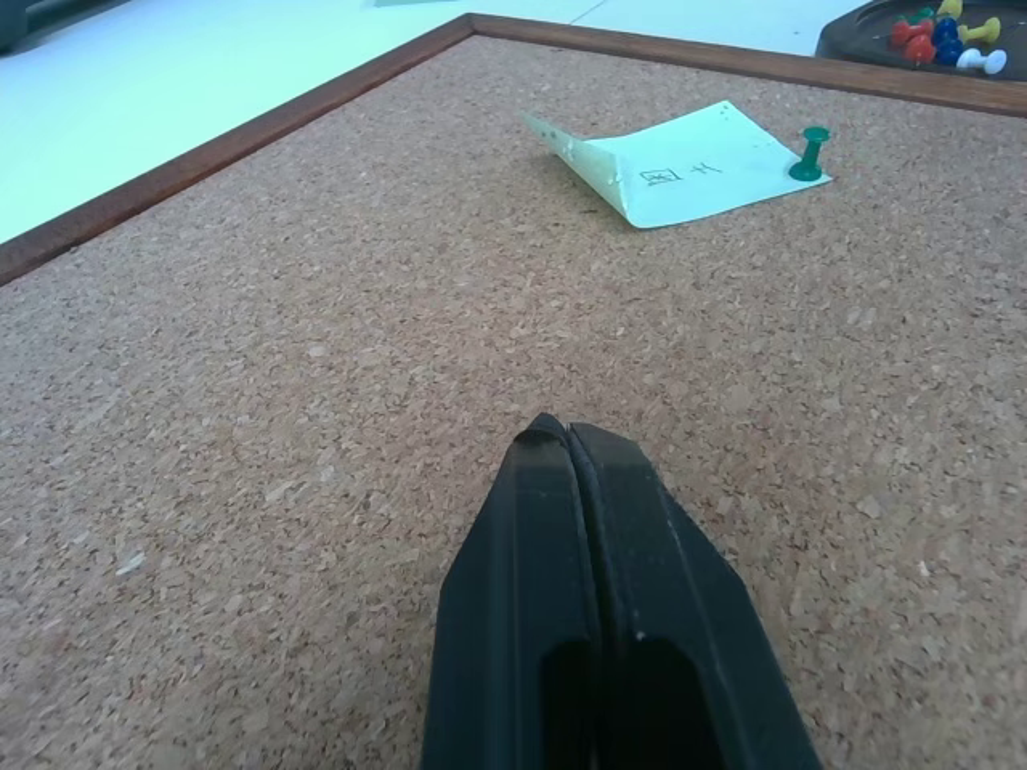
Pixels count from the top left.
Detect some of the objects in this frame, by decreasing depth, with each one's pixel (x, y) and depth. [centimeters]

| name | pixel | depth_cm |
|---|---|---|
| red push pin | [902, 32] | 22.9 |
| blue push pin | [945, 29] | 22.5 |
| yellow push pin | [989, 31] | 22.2 |
| red push pin | [920, 50] | 21.8 |
| blue push pin | [949, 52] | 21.6 |
| white push pin | [992, 63] | 20.6 |
| light green paper note | [710, 161] | 17.8 |
| green push pin | [807, 169] | 16.6 |
| cork board | [254, 425] | 12.3 |

